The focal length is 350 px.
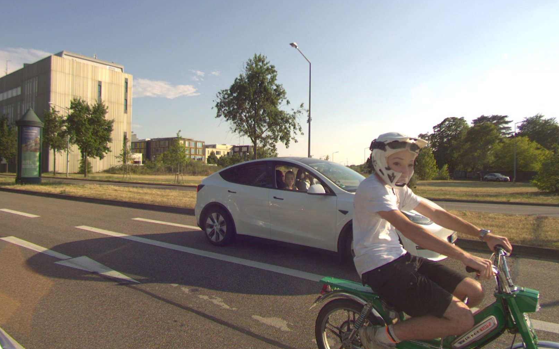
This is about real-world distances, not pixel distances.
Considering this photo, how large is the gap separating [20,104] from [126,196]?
8321cm

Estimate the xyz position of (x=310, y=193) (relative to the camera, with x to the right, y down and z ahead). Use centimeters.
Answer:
(47, 28, 540)

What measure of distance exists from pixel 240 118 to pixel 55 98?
5765 centimetres

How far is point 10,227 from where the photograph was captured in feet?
27.5

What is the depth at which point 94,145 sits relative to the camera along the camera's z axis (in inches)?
1699

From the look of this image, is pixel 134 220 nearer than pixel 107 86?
Yes

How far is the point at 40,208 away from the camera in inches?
482

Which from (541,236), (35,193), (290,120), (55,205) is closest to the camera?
(541,236)

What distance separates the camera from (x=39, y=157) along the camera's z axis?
24021mm

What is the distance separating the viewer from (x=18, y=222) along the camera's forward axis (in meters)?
9.06

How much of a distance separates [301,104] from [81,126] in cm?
3097

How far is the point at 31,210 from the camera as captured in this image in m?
11.8

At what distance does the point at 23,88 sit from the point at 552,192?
95.0 meters

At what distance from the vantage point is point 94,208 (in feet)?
40.2

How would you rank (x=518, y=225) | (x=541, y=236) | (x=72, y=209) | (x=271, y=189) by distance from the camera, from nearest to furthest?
(x=271, y=189)
(x=541, y=236)
(x=518, y=225)
(x=72, y=209)

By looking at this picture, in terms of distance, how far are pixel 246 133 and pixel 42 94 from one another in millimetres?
62060

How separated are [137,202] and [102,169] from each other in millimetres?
73481

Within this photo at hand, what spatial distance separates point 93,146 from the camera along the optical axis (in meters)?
42.7

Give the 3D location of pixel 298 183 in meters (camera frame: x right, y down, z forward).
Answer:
(0.35, 0.16, 6.39)

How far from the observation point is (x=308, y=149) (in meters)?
26.0

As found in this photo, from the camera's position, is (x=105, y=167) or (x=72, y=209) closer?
(x=72, y=209)

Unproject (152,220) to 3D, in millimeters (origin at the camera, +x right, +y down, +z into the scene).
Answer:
(-3474, 1231, 9436)

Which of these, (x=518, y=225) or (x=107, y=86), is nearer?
(x=518, y=225)
